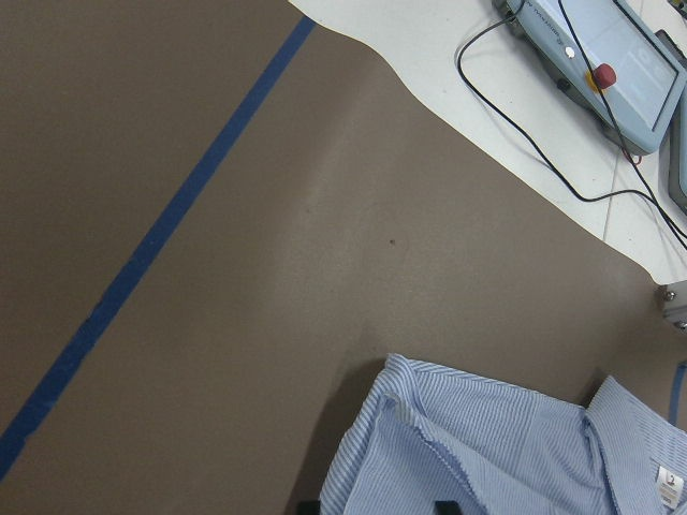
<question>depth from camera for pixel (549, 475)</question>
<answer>32.5 centimetres.</answer>
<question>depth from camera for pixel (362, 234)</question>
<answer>31.5 centimetres.</answer>
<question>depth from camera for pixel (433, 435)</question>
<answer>29.4 centimetres.</answer>
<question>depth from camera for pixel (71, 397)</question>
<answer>22.0 centimetres.</answer>
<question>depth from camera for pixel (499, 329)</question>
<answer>34.3 centimetres.</answer>
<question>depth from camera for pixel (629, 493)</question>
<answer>34.5 centimetres.</answer>
